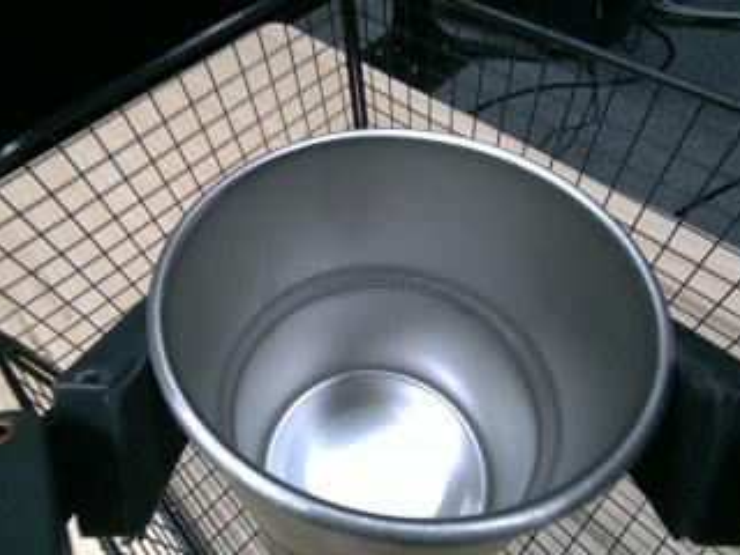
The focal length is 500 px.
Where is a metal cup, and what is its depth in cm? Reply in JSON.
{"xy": [410, 320], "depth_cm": 12.5}
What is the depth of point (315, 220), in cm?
10.1
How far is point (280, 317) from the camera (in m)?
0.114
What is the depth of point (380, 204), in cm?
10.2
